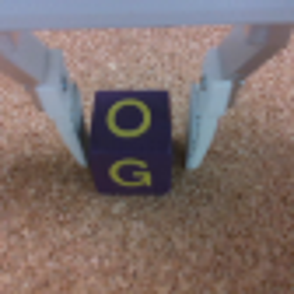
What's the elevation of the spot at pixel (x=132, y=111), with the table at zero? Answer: ~3.4 cm
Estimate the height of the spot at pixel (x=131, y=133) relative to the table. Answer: ~3.3 cm
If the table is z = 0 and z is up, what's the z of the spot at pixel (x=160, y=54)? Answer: ~0.0 cm
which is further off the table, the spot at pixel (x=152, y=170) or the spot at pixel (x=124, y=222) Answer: The spot at pixel (x=152, y=170)
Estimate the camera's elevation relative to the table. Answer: ~15.5 cm
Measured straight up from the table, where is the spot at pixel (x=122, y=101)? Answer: ~3.4 cm
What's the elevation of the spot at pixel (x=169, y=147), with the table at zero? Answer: ~3.2 cm
